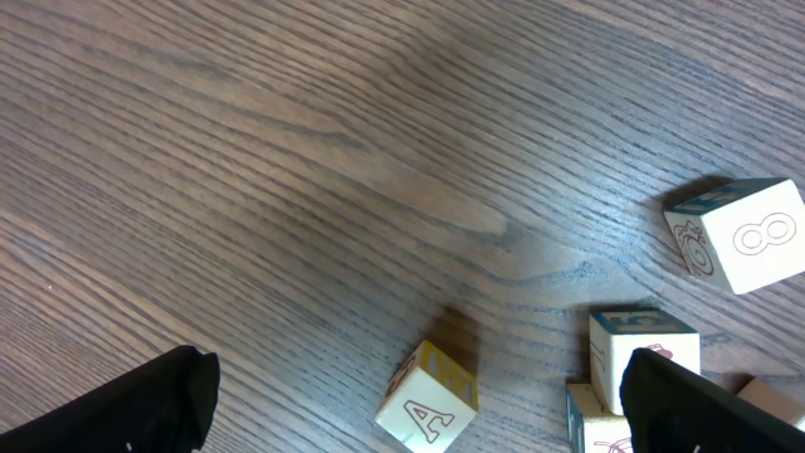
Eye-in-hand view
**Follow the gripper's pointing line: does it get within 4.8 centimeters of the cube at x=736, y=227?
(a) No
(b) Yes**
(a) No

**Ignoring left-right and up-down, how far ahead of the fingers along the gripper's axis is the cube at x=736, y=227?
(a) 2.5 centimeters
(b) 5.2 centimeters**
(b) 5.2 centimeters

